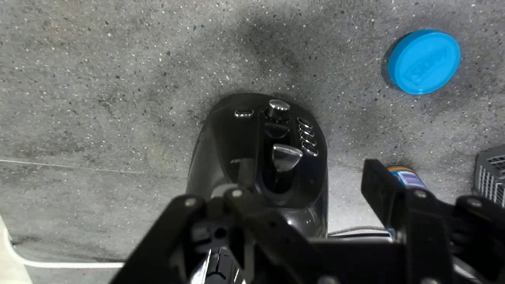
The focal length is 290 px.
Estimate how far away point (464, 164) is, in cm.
42.7
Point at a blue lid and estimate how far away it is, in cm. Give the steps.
Position in the image: (423, 60)
Edges: (424, 29), (424, 94)
Span in the image = 94 − 29 = 65 px
Physical span ≈ 7.4 cm
Depth = focal length × physical span / span in the image = 290 × 7.4 / 65 = 33.0 cm
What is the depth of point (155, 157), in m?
0.411
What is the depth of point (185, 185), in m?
0.438
